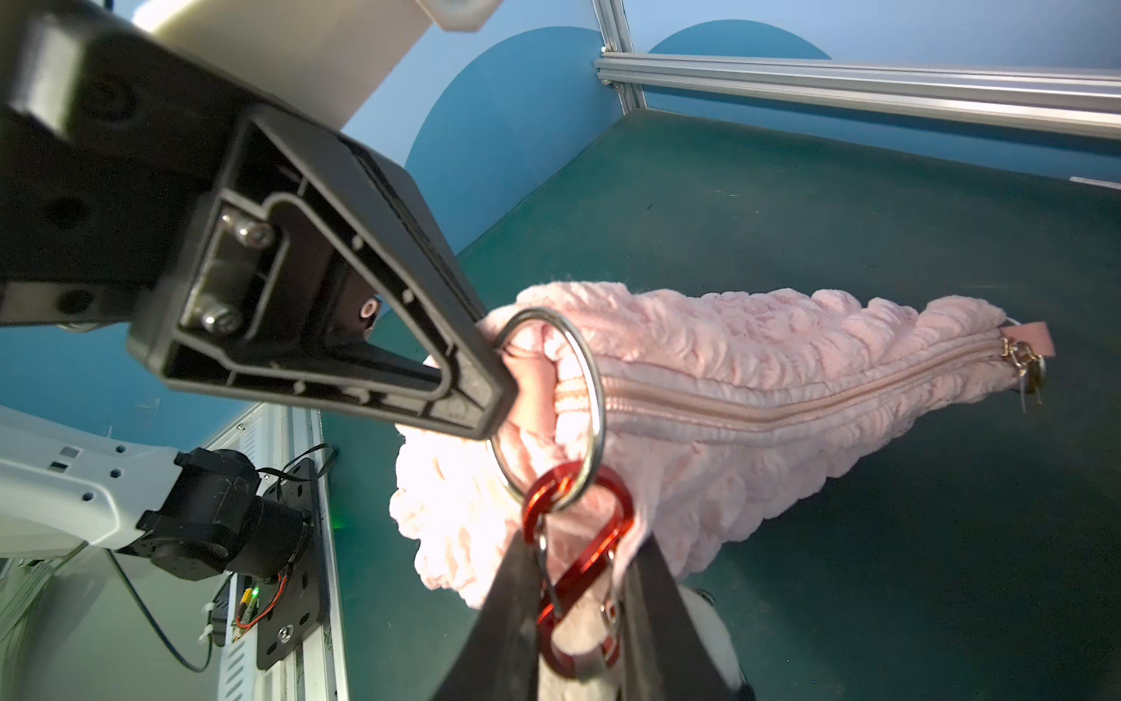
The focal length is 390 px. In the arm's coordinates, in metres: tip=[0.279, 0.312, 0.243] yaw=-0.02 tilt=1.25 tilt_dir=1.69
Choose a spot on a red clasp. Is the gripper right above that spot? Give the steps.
Red clasp: at (581, 665)
Where the gripper would land: (561, 558)
Gap right in the image ≈ 0.011 m
Gap up in the image ≈ -0.021 m
Image right, in the arm's axes = (cos(yaw), sin(yaw)) = (cos(-0.02), sin(-0.02)) = (1.000, -0.020)
Image up, in the arm's axes = (-sin(yaw), cos(yaw)) = (0.020, 1.000)
Move = gap right * image right + gap up * image up = 0.011 * (1.000, -0.020) + (-0.021) * (0.020, 1.000) = (0.011, -0.021) m
Goal = tip + move = (0.279, 0.312) + (0.011, -0.021) = (0.290, 0.291) m
Length of the move = sqrt(0.011^2 + (-0.021)^2) = 0.024 m
Lined up (within 0.02 m)? 0.024 >= 0.02, so no
